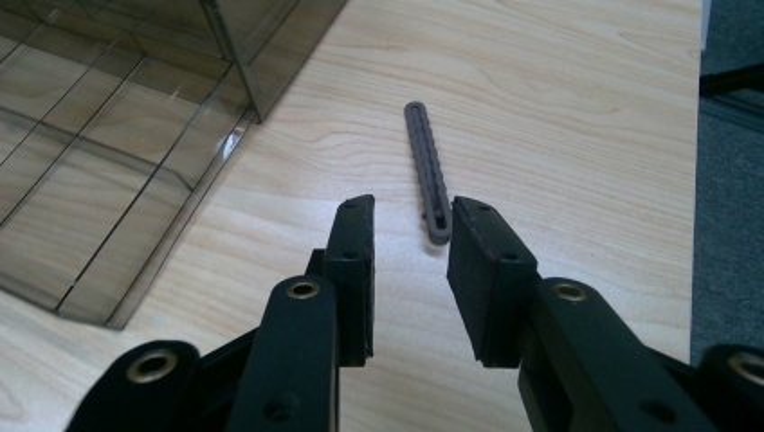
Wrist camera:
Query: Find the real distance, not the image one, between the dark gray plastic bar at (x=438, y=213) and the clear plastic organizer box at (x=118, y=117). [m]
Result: 0.172m
